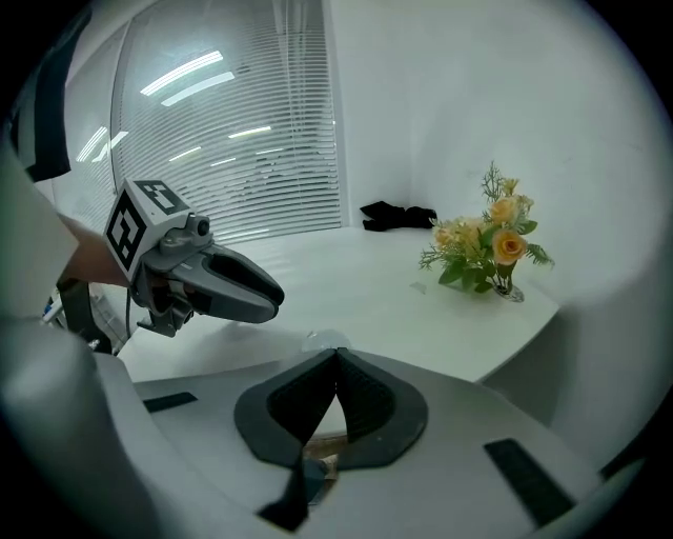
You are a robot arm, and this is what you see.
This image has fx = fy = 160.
Prompt: Tell me how much more distant point (291, 325) is than point (202, 219). Give it in mm. Tell me briefly.
Response: About 63mm.

Prompt: Depth of point (437, 301) from the viewer in mm? Tell me briefly.
Response: Somewhere near 211mm.

Prompt: Depth estimate for point (287, 255), please. Give it in mm. Tell me briefly.
Response: About 414mm from the camera.

Prompt: 200mm: is point (319, 247) farther than that from the camera?
Response: Yep.

Prompt: please estimate depth for point (301, 220)
Give it in mm. Tell me briefly.
Response: 602mm or so.

Prompt: What's the depth to point (439, 143) in mm? Tell me briefly.
Response: It's about 377mm away.

